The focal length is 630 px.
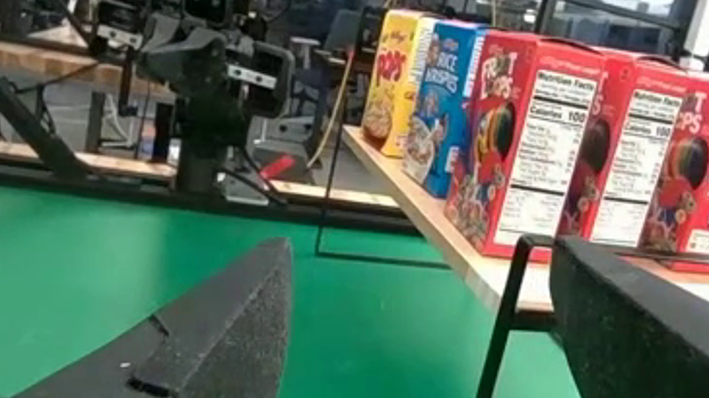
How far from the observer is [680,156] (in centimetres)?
37.1

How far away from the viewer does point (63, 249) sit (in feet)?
1.837

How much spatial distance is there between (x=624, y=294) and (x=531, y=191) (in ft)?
0.879

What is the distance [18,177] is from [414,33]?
0.462 m

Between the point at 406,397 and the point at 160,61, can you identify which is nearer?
the point at 406,397

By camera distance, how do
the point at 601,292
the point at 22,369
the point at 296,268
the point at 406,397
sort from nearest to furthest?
the point at 601,292 < the point at 22,369 < the point at 406,397 < the point at 296,268

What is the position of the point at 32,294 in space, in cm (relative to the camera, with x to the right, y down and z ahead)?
(-23.9, 7.0, 47.9)

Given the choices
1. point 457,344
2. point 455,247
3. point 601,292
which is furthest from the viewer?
point 457,344

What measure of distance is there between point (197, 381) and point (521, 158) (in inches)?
11.55

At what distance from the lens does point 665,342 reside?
0.073 meters

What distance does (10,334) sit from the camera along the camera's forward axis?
0.427m

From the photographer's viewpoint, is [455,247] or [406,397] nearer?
[455,247]

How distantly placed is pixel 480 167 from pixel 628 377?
11.63 inches

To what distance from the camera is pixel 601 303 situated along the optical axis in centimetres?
8.8

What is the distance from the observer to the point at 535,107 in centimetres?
32.8

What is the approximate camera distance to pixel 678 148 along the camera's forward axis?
36.9cm

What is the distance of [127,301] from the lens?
1.631 feet

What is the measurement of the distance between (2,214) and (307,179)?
367 mm

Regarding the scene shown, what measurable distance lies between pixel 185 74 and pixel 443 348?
0.315 m

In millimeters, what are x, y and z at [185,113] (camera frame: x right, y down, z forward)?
(-189, -97, 712)

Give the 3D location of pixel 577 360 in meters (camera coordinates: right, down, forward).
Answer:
(0.034, 0.024, 0.096)

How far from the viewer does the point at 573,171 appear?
1.143ft
